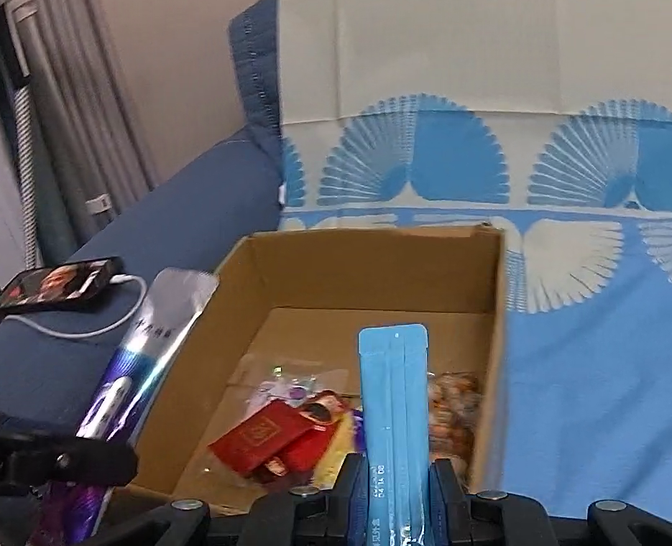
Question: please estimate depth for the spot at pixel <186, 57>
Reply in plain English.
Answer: Approximately 1057 mm.

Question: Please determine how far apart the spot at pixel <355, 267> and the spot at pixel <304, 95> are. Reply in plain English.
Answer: roughly 333 mm

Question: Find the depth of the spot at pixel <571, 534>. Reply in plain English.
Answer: Roughly 82 mm.

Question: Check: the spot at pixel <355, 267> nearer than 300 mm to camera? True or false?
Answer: False.

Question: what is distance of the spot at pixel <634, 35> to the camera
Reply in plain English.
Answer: The spot at pixel <634, 35> sits about 587 mm away.

